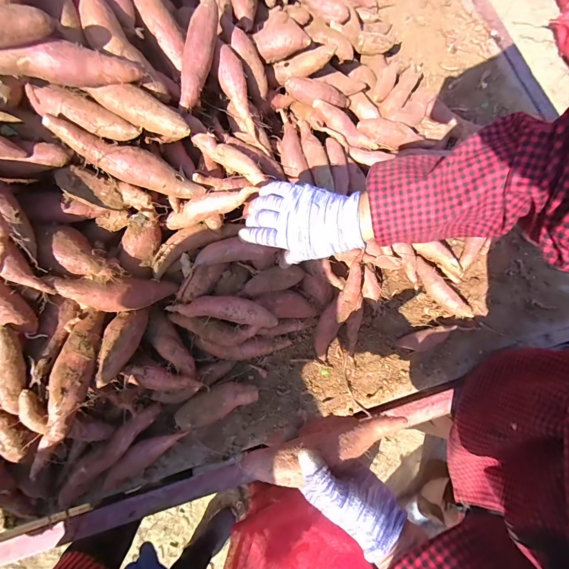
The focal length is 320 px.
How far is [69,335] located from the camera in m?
0.486

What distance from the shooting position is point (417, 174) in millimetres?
327

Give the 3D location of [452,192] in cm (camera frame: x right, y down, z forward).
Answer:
(16.8, -9.2, 32.0)

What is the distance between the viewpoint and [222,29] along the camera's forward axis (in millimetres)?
526

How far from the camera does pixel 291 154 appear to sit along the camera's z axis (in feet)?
1.838

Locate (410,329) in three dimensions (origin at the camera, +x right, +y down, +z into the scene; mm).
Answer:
(244, 88, 617)

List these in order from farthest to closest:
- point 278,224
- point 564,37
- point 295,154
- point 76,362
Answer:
point 564,37 → point 295,154 → point 76,362 → point 278,224

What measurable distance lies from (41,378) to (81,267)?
0.571ft

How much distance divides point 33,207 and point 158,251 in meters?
0.180

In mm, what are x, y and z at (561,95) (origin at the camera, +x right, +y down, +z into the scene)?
(1476, -1005, 1707)

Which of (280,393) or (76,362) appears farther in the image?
(280,393)

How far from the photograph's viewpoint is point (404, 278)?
64.0 centimetres

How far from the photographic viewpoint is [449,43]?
2.609ft

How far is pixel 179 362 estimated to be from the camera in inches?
21.75

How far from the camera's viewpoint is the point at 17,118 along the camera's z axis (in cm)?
43.4

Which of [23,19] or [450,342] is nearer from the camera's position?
[23,19]

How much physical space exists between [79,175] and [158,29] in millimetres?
245

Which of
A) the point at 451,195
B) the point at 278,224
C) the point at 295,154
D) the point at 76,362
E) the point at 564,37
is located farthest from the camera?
the point at 564,37

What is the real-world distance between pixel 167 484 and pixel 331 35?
36.70 inches

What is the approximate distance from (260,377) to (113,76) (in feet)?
1.666

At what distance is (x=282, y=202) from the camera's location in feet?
1.269

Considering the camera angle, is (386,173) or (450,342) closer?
(386,173)

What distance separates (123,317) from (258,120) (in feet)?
1.291
